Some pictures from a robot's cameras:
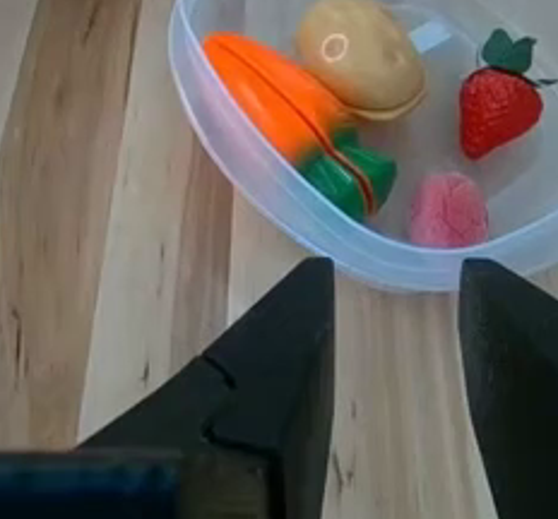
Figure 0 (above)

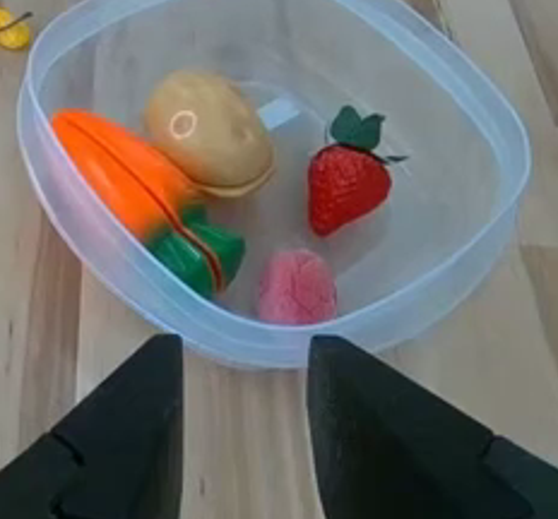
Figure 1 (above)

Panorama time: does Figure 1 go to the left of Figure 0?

no

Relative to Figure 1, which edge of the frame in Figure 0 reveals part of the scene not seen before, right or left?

left

